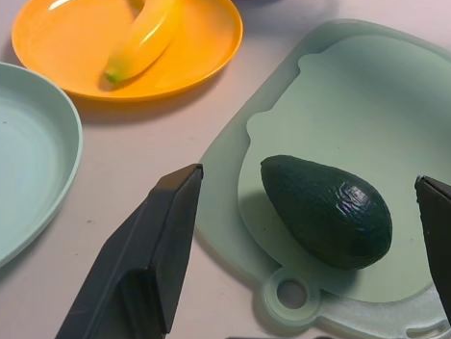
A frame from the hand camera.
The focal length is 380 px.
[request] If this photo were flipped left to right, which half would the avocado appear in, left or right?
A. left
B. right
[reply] A. left
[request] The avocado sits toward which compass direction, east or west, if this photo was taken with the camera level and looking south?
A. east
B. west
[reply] B. west
